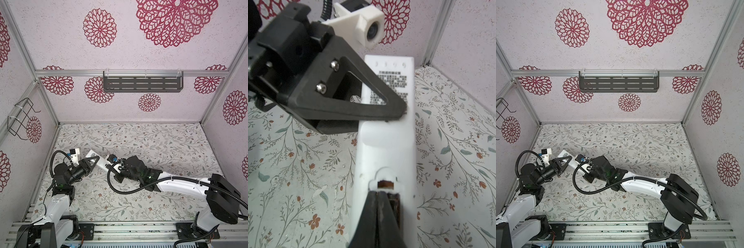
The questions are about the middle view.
How far does the arm still need to advance before the fingertips are even with the printed label located at (x=391, y=84)?
(A) 3.3 centimeters
(B) 6.3 centimeters
(C) 12.1 centimeters
B
What's the left-right separation from the fingertips to the printed label located at (x=391, y=84)?
right: 1.5 centimeters
My hand camera: how far up or down to the printed label located at (x=391, y=84) from my aim?
(A) down: 5.9 centimeters
(B) up: 5.9 centimeters
B
